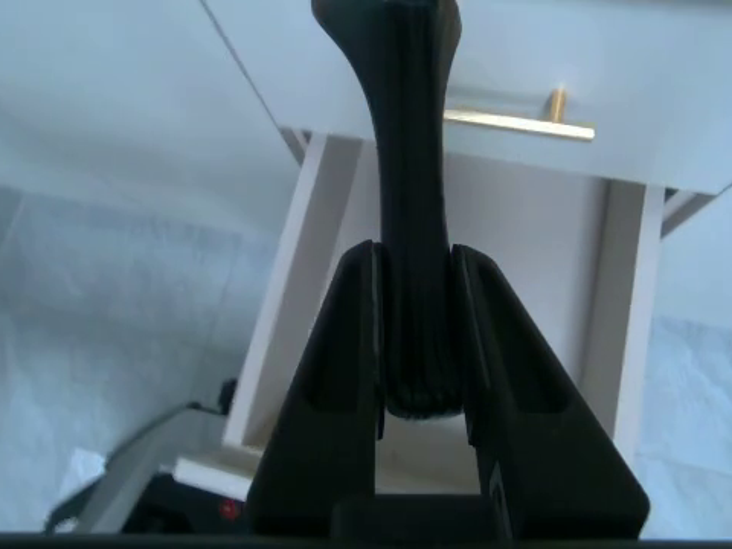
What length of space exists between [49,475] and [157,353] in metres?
0.336

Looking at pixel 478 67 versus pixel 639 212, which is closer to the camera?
pixel 478 67

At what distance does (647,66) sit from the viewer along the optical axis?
28.8cm

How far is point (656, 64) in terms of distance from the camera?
0.285 metres

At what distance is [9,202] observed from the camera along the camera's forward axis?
114.1cm

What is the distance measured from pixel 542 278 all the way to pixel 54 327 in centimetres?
104.5

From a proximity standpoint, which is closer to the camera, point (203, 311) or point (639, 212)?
point (639, 212)

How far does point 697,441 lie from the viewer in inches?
33.63

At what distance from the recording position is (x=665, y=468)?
33.74 inches

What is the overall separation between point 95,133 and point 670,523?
42.06 inches

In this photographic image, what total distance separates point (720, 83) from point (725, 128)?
0.058 meters

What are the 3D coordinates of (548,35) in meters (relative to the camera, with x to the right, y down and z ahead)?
(0.104, -0.137, 0.282)

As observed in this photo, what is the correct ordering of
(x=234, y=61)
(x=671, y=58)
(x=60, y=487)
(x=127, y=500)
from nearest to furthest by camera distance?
(x=671, y=58), (x=234, y=61), (x=127, y=500), (x=60, y=487)

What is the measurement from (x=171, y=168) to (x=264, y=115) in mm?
279

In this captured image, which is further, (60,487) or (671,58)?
(60,487)

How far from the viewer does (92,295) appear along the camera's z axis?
1.111 meters

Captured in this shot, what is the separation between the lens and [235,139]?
52.2 cm

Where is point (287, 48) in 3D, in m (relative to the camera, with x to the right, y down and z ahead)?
(-0.054, -0.157, 0.347)

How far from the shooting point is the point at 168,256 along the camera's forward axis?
43.39 inches

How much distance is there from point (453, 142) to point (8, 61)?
1.359 ft

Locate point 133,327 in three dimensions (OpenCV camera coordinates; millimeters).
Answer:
(-499, 113, 1083)

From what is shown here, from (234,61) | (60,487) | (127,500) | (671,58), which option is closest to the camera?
(671,58)

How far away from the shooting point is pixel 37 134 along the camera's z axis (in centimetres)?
66.9
